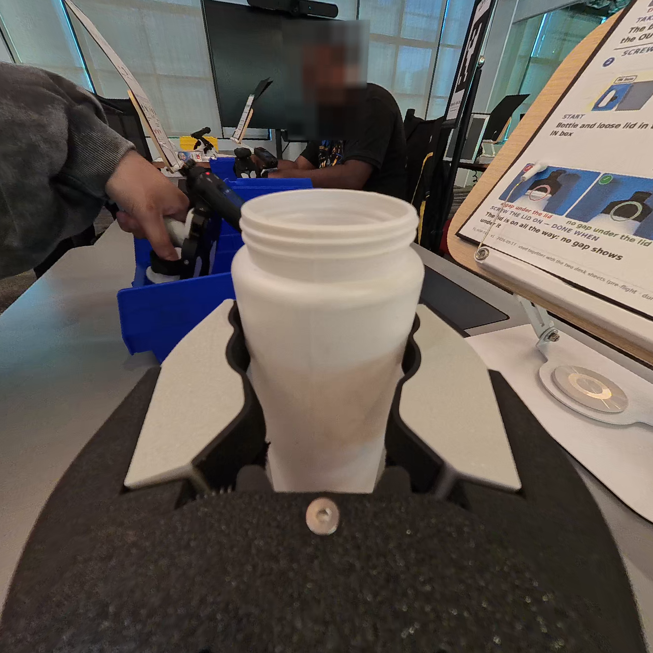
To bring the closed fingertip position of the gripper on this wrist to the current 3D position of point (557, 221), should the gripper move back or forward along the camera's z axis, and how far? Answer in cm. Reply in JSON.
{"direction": "forward", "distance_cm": 7.9}

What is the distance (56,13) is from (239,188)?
5067 millimetres

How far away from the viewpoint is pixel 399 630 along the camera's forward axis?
38 millimetres

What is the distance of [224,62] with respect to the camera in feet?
9.406

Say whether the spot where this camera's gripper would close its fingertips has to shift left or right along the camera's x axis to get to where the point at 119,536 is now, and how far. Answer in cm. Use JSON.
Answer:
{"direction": "left", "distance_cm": 3.7}

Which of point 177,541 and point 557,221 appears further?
point 557,221

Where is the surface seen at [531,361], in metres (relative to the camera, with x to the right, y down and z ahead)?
(0.245, 0.041, 0.328)

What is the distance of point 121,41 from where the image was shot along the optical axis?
3.457 m

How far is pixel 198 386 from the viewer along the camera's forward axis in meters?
0.080

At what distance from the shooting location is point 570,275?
20.5 cm

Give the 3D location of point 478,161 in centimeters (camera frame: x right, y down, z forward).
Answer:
(138.3, -149.7, 249.0)

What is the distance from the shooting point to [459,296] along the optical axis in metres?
0.465

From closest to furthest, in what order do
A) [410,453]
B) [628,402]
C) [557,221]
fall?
[410,453], [557,221], [628,402]

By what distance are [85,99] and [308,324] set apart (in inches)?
14.87

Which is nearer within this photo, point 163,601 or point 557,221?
point 163,601

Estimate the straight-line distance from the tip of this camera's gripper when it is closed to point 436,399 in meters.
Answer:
0.079

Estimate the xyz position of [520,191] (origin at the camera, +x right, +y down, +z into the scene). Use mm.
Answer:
(179, -124, 253)

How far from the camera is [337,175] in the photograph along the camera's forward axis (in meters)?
1.033

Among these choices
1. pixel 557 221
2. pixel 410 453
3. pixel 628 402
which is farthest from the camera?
pixel 628 402

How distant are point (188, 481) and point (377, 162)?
48.37 inches

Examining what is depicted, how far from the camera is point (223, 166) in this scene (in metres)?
1.379

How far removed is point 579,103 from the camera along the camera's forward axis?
0.766 ft

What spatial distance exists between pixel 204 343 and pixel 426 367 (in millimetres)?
76

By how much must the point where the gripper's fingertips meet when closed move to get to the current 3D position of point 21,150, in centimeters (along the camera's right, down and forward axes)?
(-26.2, -14.1, 9.3)

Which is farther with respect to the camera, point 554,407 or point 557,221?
point 554,407

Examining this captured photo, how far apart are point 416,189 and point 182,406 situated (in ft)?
4.522
